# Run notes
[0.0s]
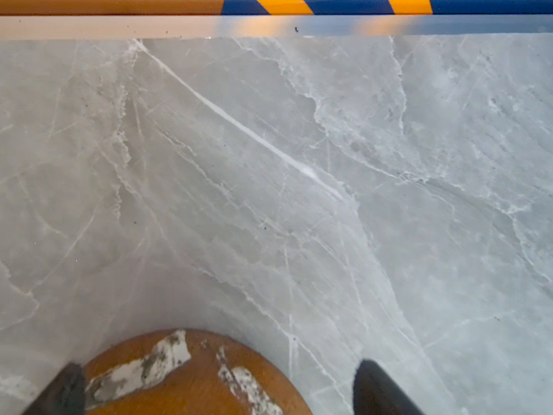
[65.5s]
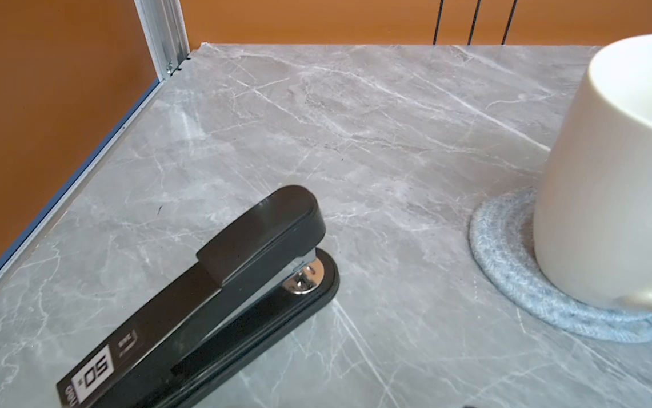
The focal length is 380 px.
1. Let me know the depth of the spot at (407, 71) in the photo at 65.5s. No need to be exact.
417 millimetres
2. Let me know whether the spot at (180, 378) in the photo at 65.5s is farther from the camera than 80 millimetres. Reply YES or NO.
YES
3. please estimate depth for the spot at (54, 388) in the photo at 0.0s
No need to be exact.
80 millimetres
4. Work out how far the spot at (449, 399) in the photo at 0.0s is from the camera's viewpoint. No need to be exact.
174 millimetres
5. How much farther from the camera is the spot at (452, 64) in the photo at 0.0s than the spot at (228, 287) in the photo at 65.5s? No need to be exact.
49 millimetres
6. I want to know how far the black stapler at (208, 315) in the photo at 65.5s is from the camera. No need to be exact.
168 millimetres
